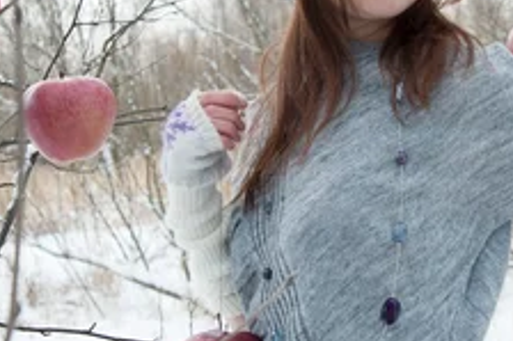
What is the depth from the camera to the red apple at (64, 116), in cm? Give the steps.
Edges: (24, 114), (116, 114)
Real span parallel to the image plane ≈ 12.0 cm
Apparent span = 116 - 24 = 92 px
Focal length ≈ 880 px
Distance = focal length · real span / apparent span = 880 · 12.0 / 92 = 114.8 cm
